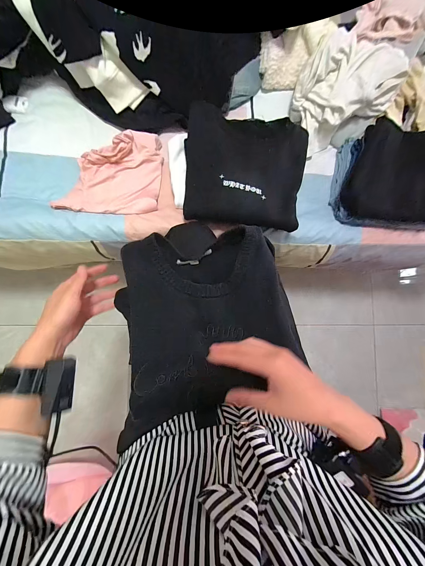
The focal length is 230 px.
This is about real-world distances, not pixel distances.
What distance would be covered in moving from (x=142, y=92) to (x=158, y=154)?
140mm

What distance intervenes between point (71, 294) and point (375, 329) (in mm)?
1203

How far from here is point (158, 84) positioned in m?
0.533

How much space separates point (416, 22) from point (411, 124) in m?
0.298

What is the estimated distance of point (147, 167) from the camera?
573 mm

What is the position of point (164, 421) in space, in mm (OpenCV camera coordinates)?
(-69, 199, 331)

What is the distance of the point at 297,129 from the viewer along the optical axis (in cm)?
53.6

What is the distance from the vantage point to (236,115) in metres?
0.650

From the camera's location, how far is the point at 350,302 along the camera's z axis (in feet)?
3.359

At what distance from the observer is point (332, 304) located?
104.0 centimetres

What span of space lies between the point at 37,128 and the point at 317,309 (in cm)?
116.1

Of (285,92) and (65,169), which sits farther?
(285,92)

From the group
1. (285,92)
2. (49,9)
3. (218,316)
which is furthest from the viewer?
(285,92)

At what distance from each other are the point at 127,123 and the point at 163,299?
0.512m

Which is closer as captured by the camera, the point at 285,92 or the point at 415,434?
the point at 285,92

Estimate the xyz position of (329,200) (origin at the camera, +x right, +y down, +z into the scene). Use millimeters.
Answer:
(332, -236, 660)

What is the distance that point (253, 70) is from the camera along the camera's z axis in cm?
63.0

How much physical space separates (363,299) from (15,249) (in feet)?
4.062

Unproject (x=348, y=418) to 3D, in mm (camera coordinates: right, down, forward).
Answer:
(156, 155, 264)

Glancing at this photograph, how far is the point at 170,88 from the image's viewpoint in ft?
1.799

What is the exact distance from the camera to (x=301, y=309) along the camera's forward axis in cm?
108.6

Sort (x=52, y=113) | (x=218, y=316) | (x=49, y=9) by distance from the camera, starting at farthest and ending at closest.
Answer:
1. (x=52, y=113)
2. (x=49, y=9)
3. (x=218, y=316)

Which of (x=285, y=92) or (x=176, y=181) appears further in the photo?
(x=285, y=92)
